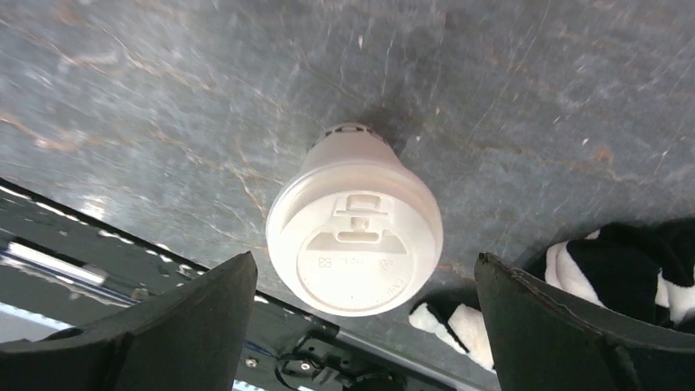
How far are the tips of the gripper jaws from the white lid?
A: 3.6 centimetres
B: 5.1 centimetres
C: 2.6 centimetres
A
